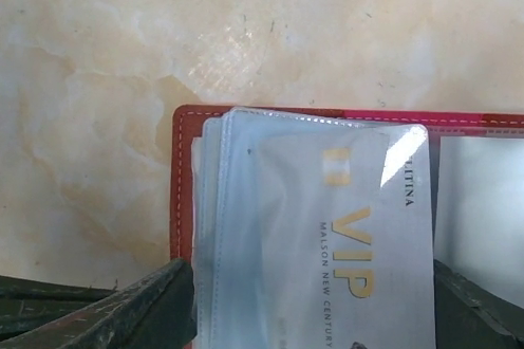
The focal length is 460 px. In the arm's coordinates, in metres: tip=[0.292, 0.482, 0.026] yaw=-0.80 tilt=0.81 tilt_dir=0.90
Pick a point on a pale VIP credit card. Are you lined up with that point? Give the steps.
Pale VIP credit card: pixel (342, 180)
Going straight down, the gripper lands at: (307, 266)
Gap right in the picture ≈ 0.012 m
Gap up in the picture ≈ 0.028 m
Picture right, in the arm's axes = (cos(yaw), sin(yaw)) = (cos(-0.80), sin(-0.80)) = (0.697, -0.717)
Picture up, in the arm's axes = (-sin(yaw), cos(yaw)) = (0.717, 0.697)
Move = gap right × picture right + gap up × picture up = 0.012 × (0.697, -0.717) + 0.028 × (0.717, 0.697) = (0.028, 0.011) m
Goal = tip + move = (0.292, 0.482) + (0.028, 0.011) = (0.320, 0.493) m
Distance to move = √(0.028² + 0.011²) = 0.030 m
Lined up (within 0.02 m)? 0.030 ≥ 0.02, so no
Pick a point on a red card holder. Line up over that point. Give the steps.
Red card holder: pixel (463, 124)
Going straight down, the gripper lands at: (307, 266)
Gap right in the picture ≈ 0.049 m
Gap up in the picture ≈ 0.046 m
Picture right, in the arm's axes = (cos(yaw), sin(yaw)) = (cos(-0.80), sin(-0.80)) = (0.697, -0.717)
Picture up, in the arm's axes = (-sin(yaw), cos(yaw)) = (0.717, 0.697)
Move = gap right × picture right + gap up × picture up = 0.049 × (0.697, -0.717) + 0.046 × (0.717, 0.697) = (0.067, -0.003) m
Goal = tip + move = (0.292, 0.482) + (0.067, -0.003) = (0.359, 0.479) m
Distance to move = √(0.067² + (-0.003)²) = 0.067 m
Already lined up (within 0.02 m)? 0.067 ≥ 0.02, so no
